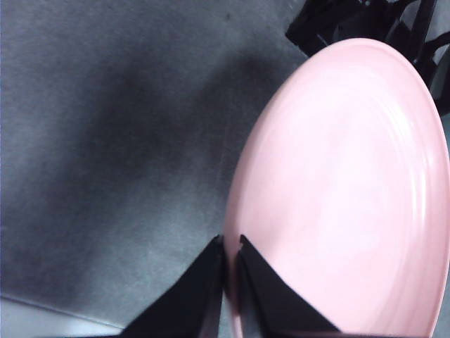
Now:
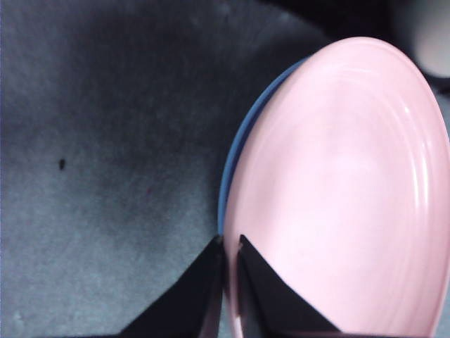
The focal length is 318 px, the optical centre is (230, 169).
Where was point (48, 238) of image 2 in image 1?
hidden
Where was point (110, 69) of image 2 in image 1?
hidden
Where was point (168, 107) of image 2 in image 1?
hidden
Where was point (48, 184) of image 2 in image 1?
hidden
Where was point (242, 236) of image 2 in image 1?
on the gripper
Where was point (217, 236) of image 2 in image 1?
on the gripper
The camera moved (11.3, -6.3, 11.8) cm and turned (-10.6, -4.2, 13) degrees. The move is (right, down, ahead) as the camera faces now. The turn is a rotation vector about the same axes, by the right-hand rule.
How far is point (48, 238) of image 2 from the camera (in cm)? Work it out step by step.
Match in image 1: hidden, so can't triangulate
Estimated depth ≈ 15.2 cm
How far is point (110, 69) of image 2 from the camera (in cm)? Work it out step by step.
Match in image 1: hidden, so can't triangulate
Estimated depth ≈ 16.2 cm
